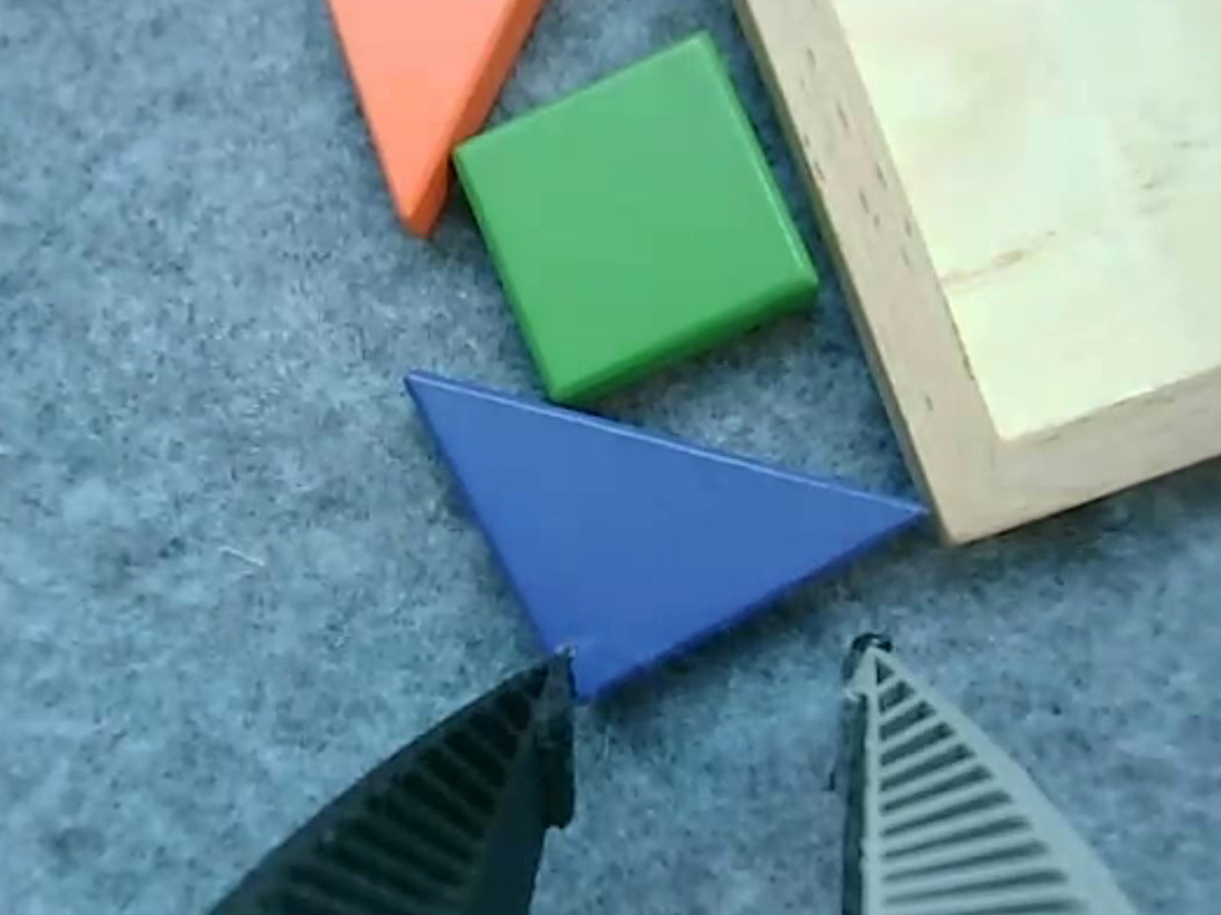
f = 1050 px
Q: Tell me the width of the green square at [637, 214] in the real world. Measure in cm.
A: Roughly 3.5cm
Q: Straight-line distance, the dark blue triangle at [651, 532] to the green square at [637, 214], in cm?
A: Roughly 3.8cm
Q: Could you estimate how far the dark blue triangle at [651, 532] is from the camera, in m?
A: Roughly 0.123m
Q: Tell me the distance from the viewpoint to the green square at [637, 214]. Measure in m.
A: Roughly 0.126m
